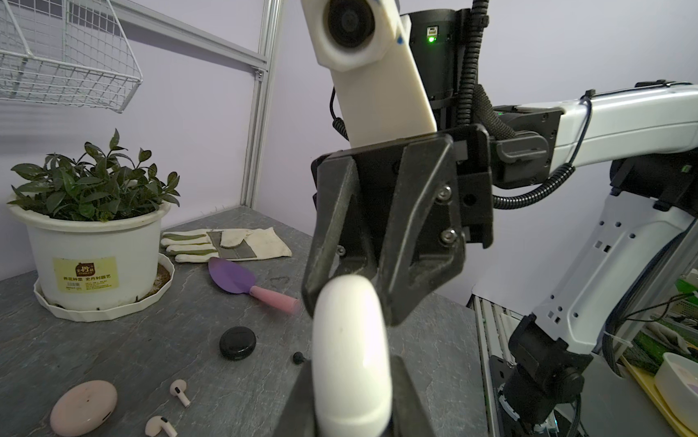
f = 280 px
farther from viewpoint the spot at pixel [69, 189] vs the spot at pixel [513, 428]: spot at pixel [513, 428]
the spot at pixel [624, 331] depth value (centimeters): 61.5
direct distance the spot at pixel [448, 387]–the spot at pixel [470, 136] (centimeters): 43.2
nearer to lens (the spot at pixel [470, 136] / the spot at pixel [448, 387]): spot at pixel [470, 136]
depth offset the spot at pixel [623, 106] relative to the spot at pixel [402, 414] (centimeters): 18.5
